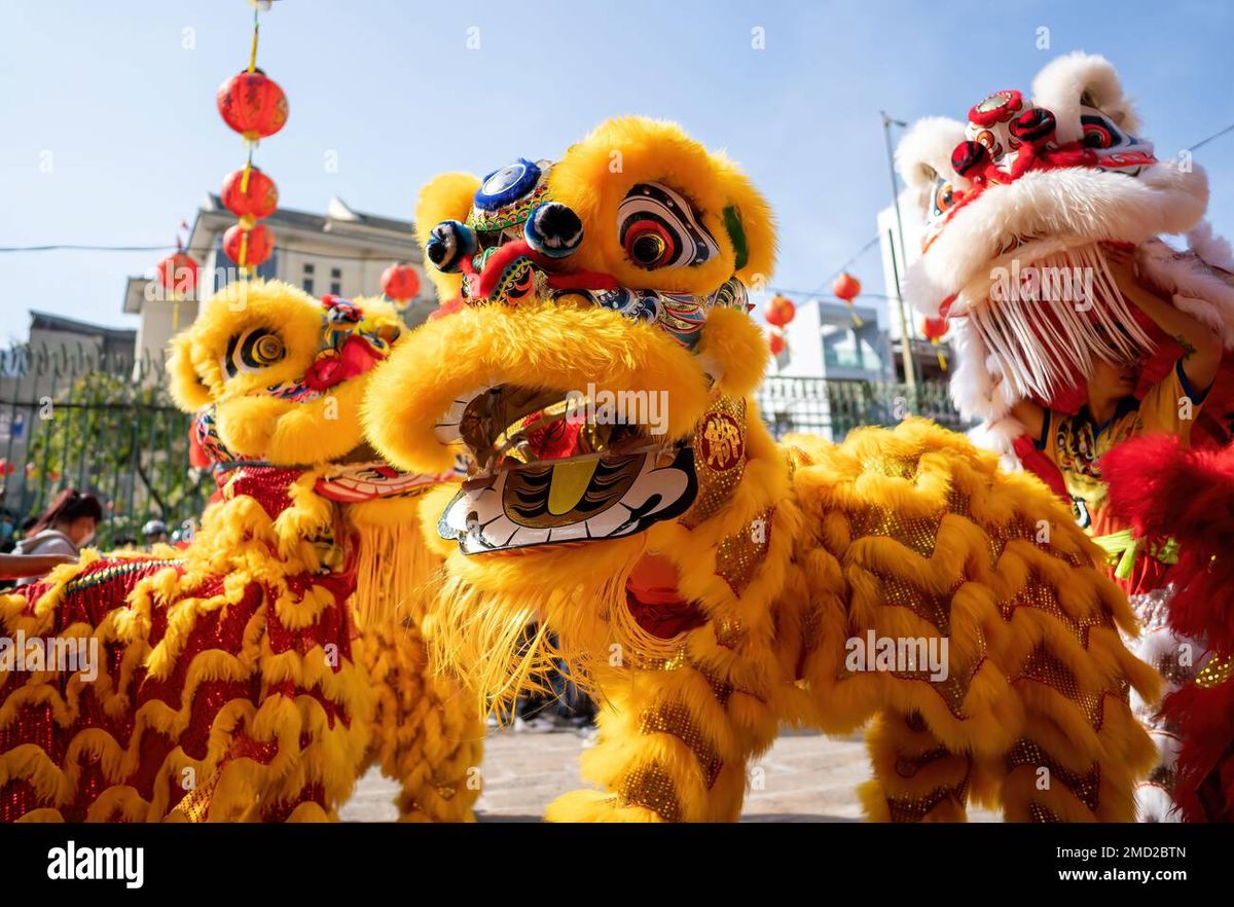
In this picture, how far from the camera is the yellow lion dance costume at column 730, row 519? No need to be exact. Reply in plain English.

From the lens, the yellow lion dance costume at column 730, row 519 is about 1.8 meters away.

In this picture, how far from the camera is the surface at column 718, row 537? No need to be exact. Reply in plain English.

From the lens, the surface at column 718, row 537 is about 1.8 meters away.

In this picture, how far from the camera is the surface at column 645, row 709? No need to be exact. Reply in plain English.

From the lens, the surface at column 645, row 709 is about 1.8 meters away.

